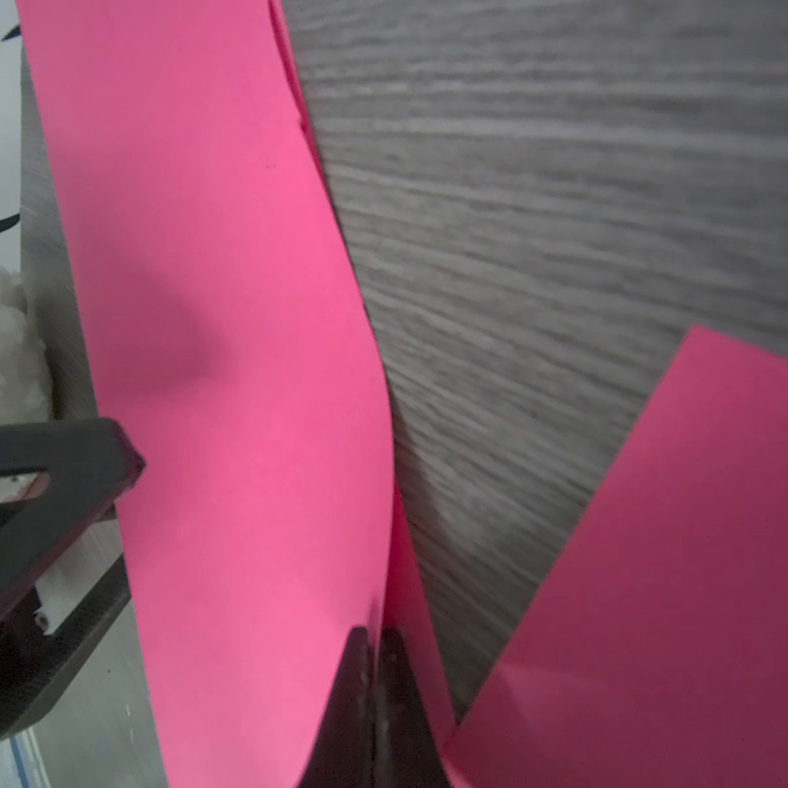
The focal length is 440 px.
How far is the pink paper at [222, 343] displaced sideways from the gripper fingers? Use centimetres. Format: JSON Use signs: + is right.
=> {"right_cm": -4.4}
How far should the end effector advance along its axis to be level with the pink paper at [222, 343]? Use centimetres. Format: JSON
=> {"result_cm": 4.5}
